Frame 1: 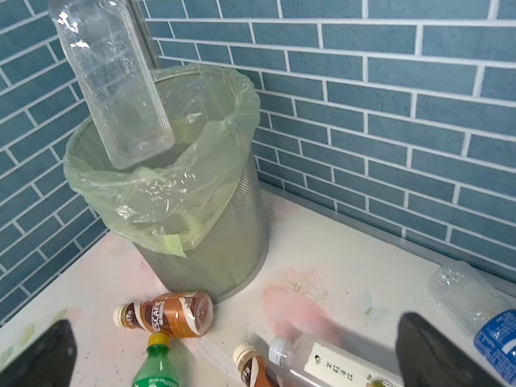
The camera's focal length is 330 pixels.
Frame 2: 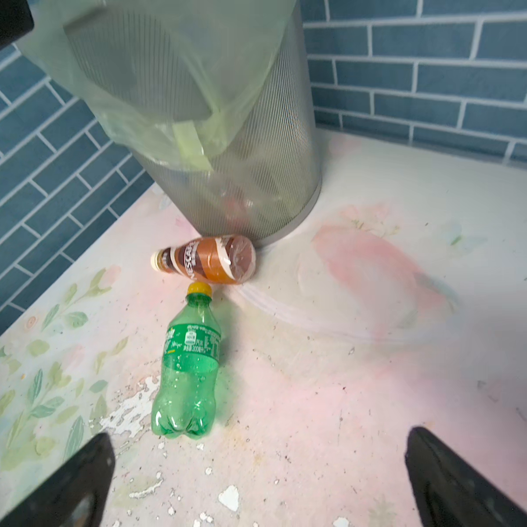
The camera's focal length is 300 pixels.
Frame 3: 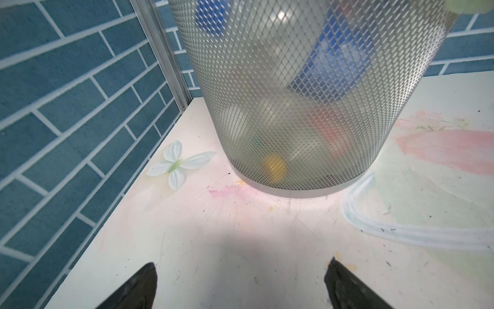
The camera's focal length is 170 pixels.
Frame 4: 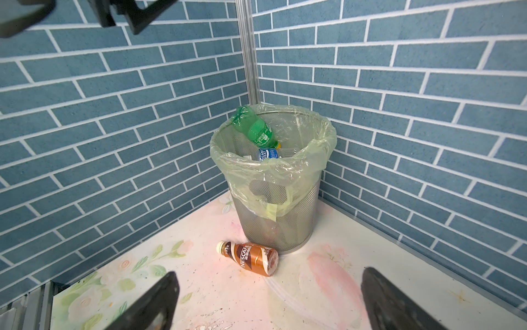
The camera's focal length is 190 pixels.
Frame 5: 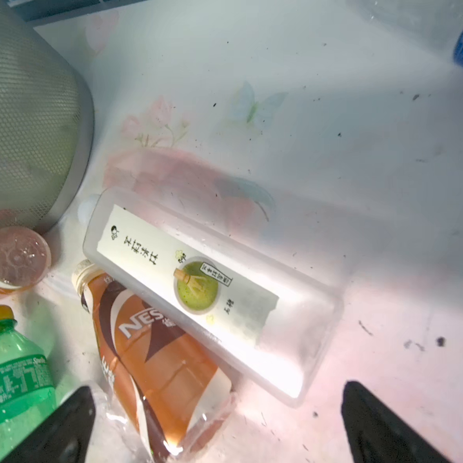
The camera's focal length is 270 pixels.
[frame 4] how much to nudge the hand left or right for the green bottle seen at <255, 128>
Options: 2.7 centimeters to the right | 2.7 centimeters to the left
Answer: 2.7 centimeters to the left
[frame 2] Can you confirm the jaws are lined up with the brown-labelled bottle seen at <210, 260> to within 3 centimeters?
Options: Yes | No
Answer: No
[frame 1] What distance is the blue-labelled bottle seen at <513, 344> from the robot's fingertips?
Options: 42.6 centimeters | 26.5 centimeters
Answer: 42.6 centimeters
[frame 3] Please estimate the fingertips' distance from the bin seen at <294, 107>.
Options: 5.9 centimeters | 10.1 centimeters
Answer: 10.1 centimeters
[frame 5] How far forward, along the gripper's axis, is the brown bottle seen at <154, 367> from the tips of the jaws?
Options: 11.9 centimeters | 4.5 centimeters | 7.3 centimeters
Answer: 4.5 centimeters
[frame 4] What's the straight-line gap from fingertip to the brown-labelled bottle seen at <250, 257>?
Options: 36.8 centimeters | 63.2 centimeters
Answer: 36.8 centimeters
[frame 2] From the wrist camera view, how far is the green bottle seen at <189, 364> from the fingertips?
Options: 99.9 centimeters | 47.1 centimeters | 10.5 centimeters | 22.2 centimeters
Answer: 22.2 centimeters
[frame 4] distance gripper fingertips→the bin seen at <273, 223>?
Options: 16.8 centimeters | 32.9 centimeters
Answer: 32.9 centimeters
